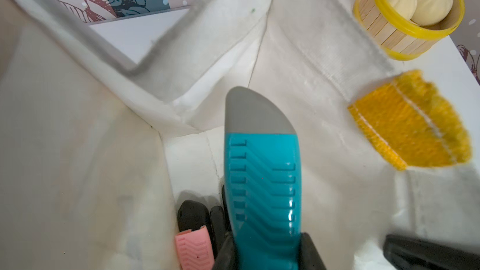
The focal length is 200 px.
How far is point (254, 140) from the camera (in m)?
0.08
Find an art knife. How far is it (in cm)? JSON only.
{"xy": [264, 191], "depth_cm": 7.8}
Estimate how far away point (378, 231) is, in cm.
11.0
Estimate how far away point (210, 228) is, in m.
0.23
